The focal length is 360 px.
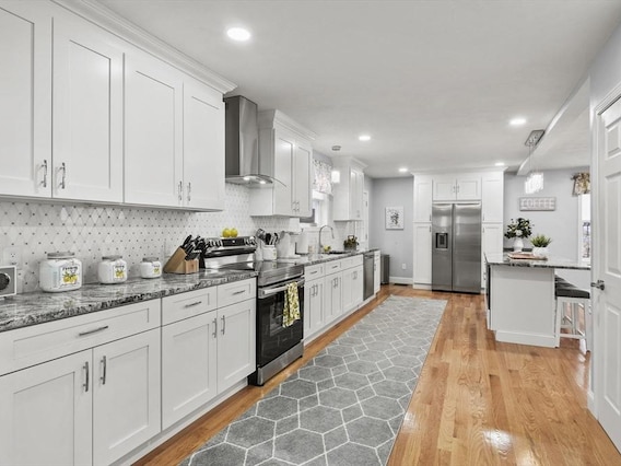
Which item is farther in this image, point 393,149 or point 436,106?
point 393,149

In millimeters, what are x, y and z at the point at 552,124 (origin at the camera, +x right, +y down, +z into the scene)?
(2625, -1178, 3843)

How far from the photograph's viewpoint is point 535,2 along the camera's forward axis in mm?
1911

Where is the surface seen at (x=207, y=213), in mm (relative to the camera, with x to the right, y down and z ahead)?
(-955, -178, 3426)

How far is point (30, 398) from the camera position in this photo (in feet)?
4.93

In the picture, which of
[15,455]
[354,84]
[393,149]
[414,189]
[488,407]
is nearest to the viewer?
[15,455]

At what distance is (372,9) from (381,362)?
113 inches

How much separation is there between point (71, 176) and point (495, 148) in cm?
527

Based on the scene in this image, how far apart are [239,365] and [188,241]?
1.03 metres

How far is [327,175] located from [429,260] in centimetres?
305

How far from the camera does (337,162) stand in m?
6.26

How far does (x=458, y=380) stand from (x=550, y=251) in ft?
17.3

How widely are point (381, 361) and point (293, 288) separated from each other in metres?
1.10

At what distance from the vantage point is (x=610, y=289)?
2.17 m

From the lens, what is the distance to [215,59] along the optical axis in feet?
8.83

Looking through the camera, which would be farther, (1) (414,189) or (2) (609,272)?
(1) (414,189)

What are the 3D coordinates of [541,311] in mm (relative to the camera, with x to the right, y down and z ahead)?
(2546, 860, 3909)

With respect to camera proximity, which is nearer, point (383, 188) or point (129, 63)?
point (129, 63)

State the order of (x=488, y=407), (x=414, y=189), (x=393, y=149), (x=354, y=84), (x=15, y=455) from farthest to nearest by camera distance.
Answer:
(x=414, y=189)
(x=393, y=149)
(x=354, y=84)
(x=488, y=407)
(x=15, y=455)

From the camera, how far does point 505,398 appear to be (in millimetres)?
2702

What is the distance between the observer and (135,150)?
2341 mm

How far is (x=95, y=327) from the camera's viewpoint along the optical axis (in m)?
1.73

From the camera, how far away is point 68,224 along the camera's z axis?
7.50ft
